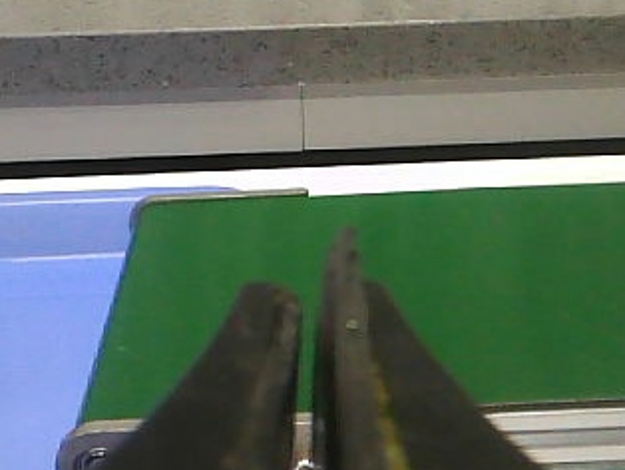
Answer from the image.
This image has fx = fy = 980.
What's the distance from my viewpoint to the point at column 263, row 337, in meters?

0.097 meters.

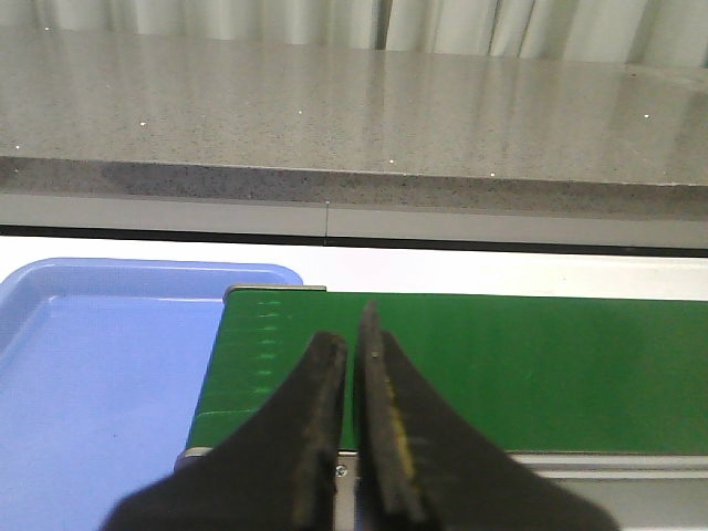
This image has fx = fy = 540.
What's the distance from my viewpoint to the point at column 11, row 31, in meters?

1.005 meters.

